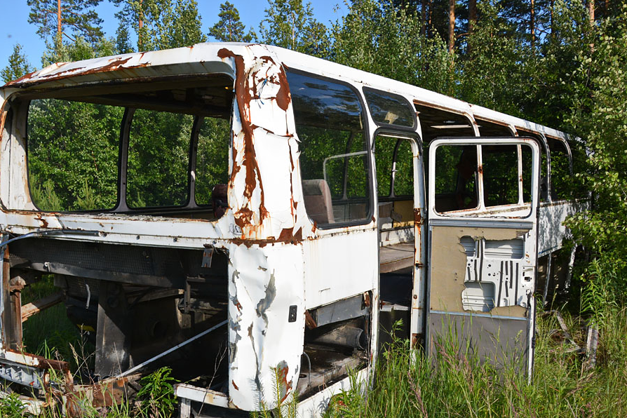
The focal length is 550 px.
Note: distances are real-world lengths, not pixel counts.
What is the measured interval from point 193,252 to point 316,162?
3.33ft

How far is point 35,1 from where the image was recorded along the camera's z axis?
27738 mm

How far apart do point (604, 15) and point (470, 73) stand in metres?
9.02

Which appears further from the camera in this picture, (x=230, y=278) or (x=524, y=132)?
(x=524, y=132)

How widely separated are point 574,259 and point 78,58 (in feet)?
48.5

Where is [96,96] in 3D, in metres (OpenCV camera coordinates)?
(-1.68, -0.87, 4.25)

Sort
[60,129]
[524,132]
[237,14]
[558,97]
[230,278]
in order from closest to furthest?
[230,278] → [524,132] → [60,129] → [558,97] → [237,14]

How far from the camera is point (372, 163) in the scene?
3.86 metres

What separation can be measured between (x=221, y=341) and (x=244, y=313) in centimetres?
124

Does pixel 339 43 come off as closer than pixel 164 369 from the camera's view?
No

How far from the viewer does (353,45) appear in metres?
14.6

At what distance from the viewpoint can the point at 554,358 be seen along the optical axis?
4.94 m

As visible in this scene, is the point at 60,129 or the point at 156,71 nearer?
the point at 156,71

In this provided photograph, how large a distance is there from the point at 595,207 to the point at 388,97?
5.70 m

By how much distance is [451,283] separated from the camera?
165 inches

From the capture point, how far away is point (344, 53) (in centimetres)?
1459

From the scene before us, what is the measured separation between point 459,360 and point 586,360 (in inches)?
71.8

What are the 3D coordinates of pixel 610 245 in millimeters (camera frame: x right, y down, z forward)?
(3359, 413, 6362)

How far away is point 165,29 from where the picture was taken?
15.6 m

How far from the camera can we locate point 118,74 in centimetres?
338

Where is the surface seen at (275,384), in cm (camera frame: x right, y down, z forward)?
(-20, 92, 287)

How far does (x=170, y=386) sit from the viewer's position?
3.31 meters

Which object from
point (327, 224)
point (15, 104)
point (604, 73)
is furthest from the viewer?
point (604, 73)
